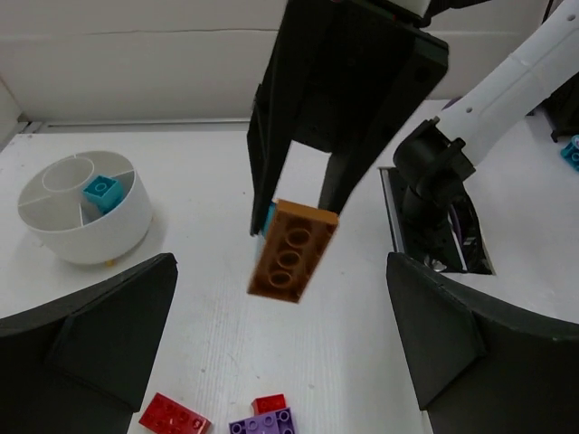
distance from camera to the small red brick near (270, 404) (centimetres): 36
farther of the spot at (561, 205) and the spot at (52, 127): spot at (52, 127)
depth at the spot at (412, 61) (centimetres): 16
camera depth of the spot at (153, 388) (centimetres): 39
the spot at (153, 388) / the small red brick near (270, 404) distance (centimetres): 13
